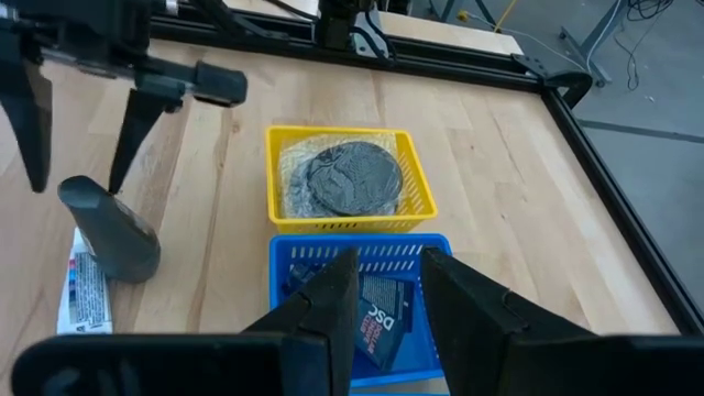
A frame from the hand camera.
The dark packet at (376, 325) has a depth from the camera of 27.3 cm.
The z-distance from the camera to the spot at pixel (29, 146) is 20.5 cm.
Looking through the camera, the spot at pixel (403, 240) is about 30.5 cm away.
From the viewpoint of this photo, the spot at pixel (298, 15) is 56.8 cm away.
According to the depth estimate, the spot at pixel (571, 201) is 46.7 cm from the camera.
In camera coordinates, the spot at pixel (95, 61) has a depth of 21.1 cm.
